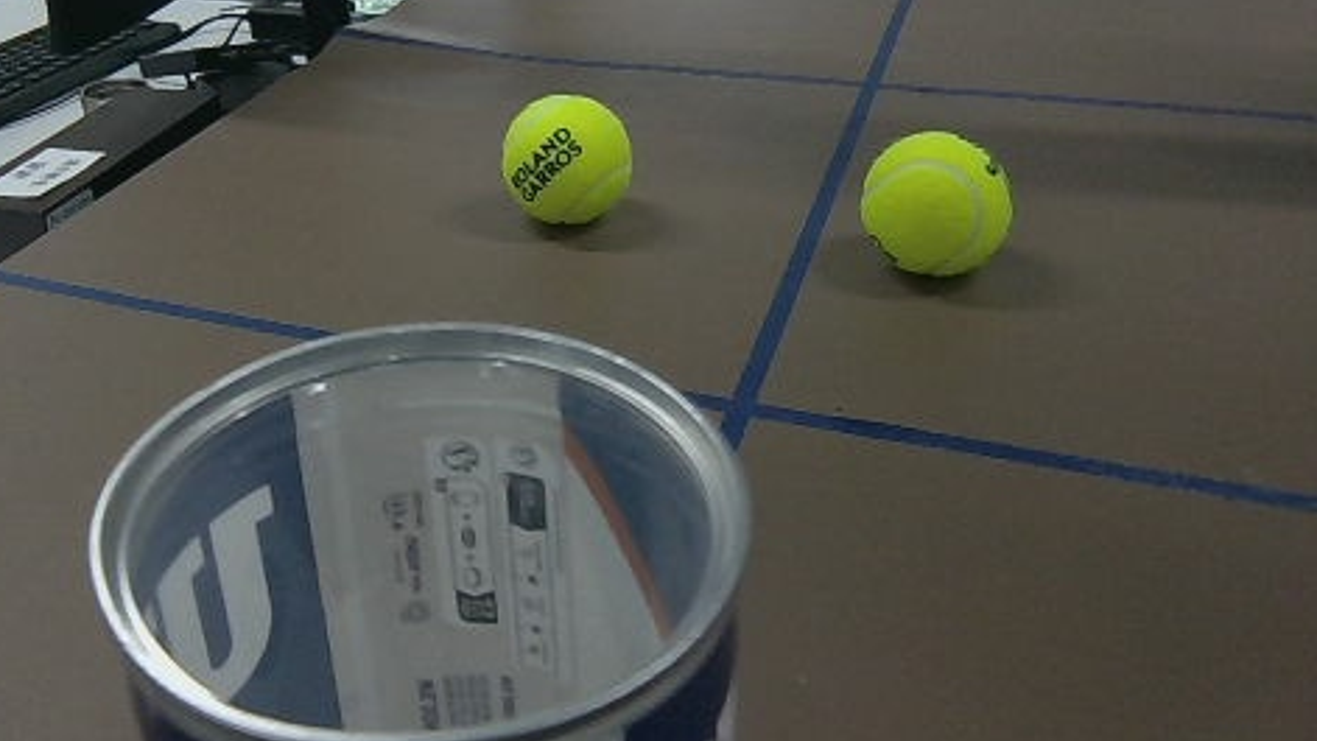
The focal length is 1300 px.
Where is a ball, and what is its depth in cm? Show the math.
Location: (569, 157)
Endpoints: (504, 159), (630, 159)
Size in pixels = 630 − 504 = 126 px
Actual size ≈ 6.5 cm
Depth = focal length × actual size / size in pixels = 1300 × 6.5 / 126 = 67.1 cm
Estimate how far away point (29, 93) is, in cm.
119.7
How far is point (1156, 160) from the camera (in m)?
0.732
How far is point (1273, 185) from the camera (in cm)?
69.9
